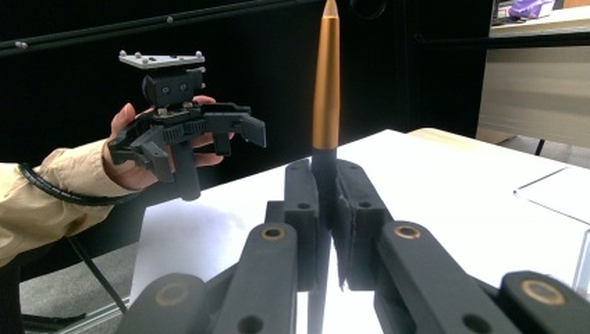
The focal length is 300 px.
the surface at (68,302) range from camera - 1.50 meters
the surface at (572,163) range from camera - 1.57 meters
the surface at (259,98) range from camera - 1.32 meters
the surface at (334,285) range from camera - 0.28 meters
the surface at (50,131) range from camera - 1.03 meters
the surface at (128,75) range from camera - 1.09 meters
